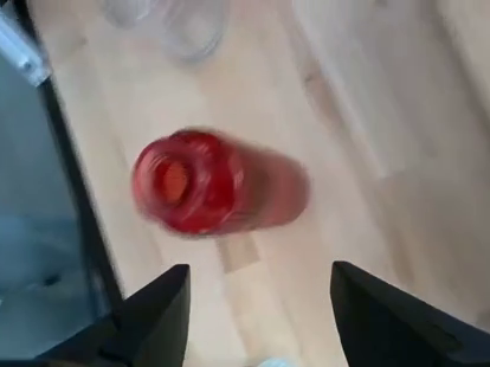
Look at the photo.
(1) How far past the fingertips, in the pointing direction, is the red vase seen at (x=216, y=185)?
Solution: 54 millimeters.
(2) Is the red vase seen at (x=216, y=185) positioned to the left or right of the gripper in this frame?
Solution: Left.
